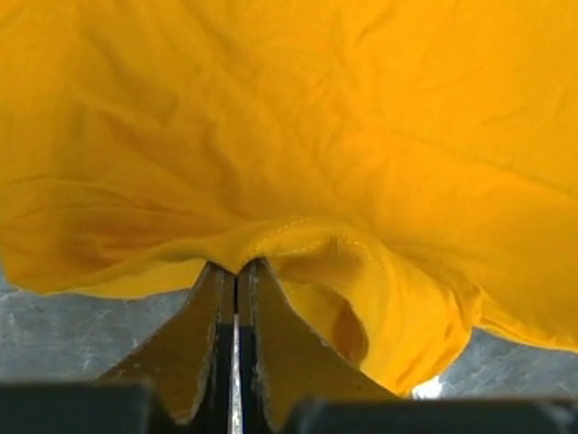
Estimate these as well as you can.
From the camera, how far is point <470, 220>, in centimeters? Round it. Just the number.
33
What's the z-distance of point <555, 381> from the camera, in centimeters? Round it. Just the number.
36
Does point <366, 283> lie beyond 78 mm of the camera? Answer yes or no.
yes
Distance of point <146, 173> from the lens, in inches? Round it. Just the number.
10
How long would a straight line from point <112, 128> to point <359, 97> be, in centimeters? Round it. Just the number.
11
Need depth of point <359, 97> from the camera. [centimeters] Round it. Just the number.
29
